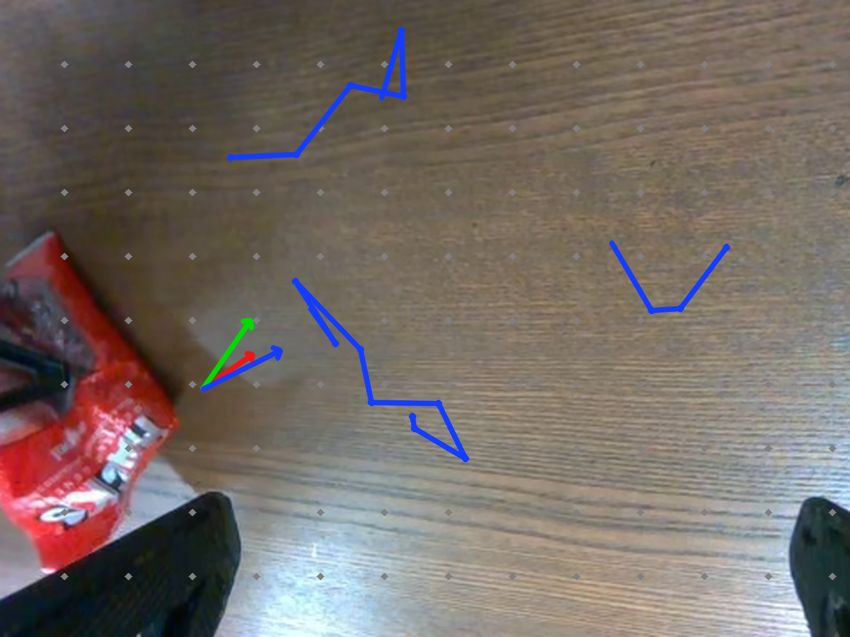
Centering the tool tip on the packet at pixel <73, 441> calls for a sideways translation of 8.7 inches to the left.
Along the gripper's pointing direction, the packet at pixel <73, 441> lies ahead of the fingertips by 6.3 inches.
